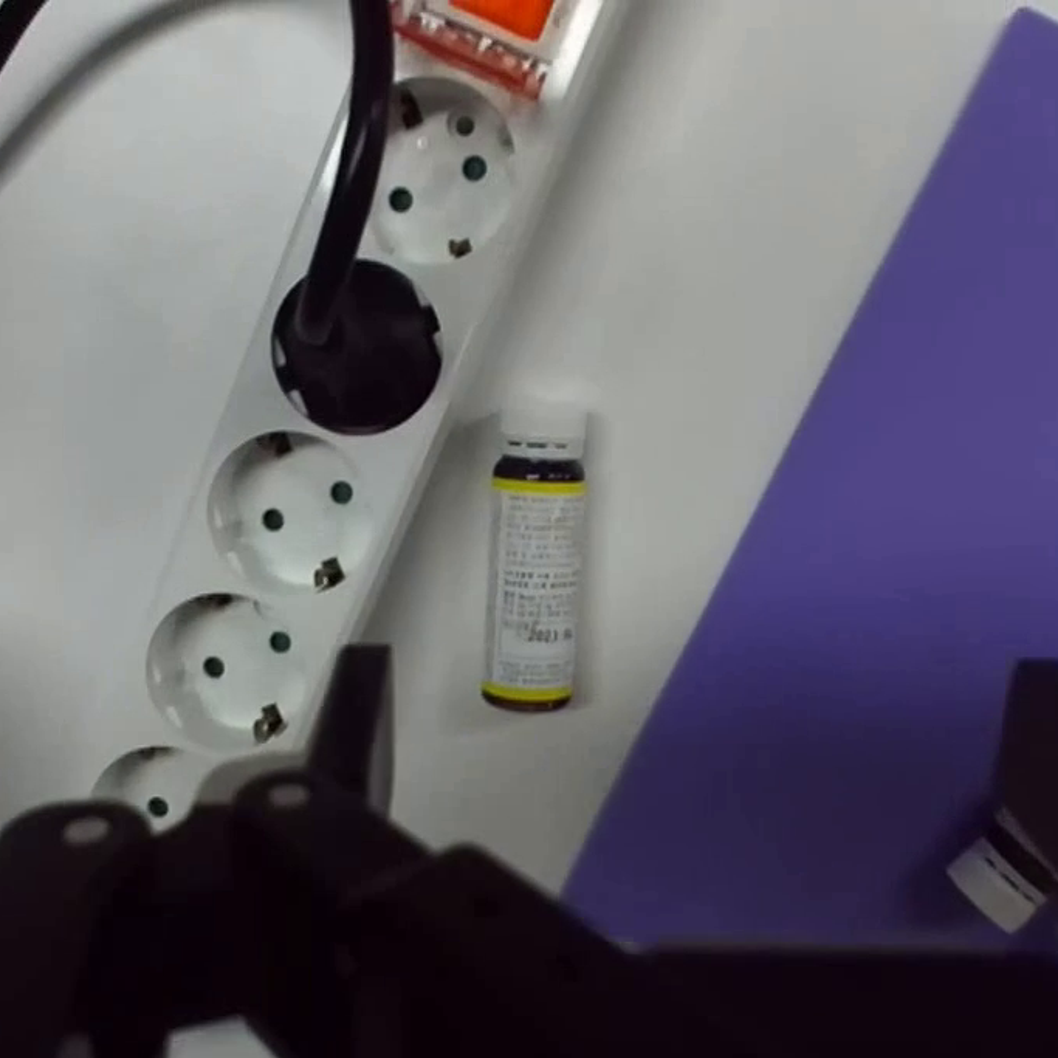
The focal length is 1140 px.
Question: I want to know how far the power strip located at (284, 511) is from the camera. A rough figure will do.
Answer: 11 inches.

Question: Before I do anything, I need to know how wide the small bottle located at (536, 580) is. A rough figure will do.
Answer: 1 inch

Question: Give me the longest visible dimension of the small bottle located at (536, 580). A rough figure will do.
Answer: Best guess, 3 inches.

